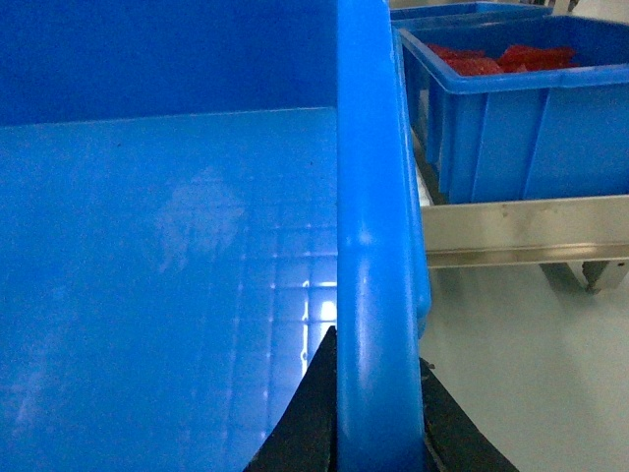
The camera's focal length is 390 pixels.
### Is pixel (533, 247) set back farther from the camera than pixel (242, 148)?
Yes

### How much more remote from the camera is pixel (159, 292) than pixel (335, 437), in inches? Digits only.
7.4

### Could you estimate how far pixel (152, 270) is from the camera, in inches? Digits only.
10.4

### Find the distance between pixel (383, 449) and the camera. In inches, please. Digits only.
2.6

### How far apart, point to point, are pixel (159, 292) and pixel (383, 449), in inches? Digits only.
8.8

